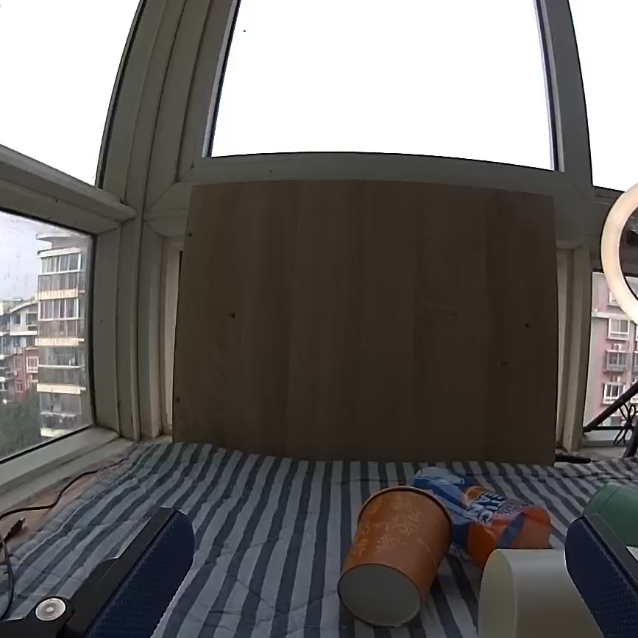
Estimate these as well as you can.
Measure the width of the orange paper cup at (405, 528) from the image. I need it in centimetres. 5.6
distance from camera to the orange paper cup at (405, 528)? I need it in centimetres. 27.8
